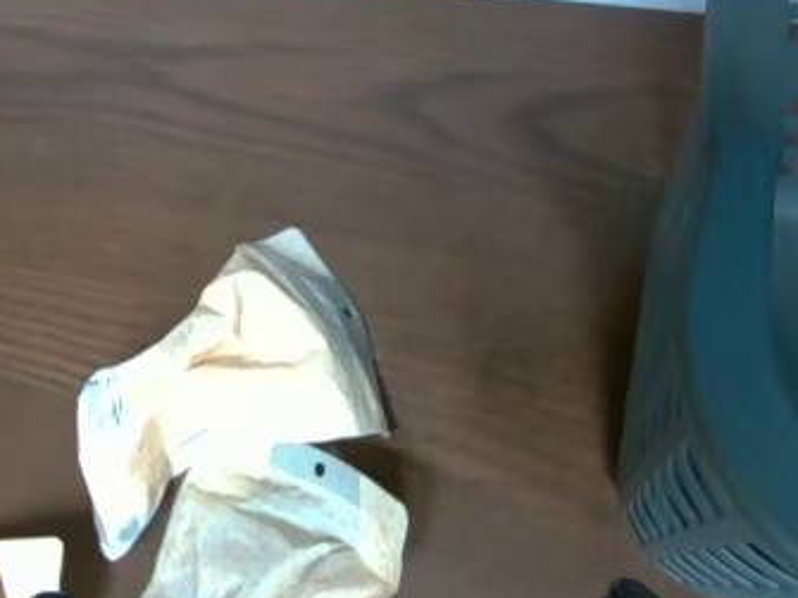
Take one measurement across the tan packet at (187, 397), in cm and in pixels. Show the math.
Real span ≈ 17.7 cm
Opposite edges: (79, 448), (359, 317)
Apparent span = √((359 − 79)² + (448 − 317)²) = 309 px
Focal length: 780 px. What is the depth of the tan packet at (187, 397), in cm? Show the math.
Distance from the camera = focal length × real span ÷ apparent span = 780 × 17.7 ÷ 309 = 44.7 cm
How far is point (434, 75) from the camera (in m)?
0.531
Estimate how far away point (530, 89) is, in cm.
51.7
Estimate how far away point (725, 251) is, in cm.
17.6
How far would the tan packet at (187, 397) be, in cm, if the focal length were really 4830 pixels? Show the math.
Distance from the camera = focal length × real span ÷ apparent span = 4830 × 17.7 ÷ 309 = 276.7 cm
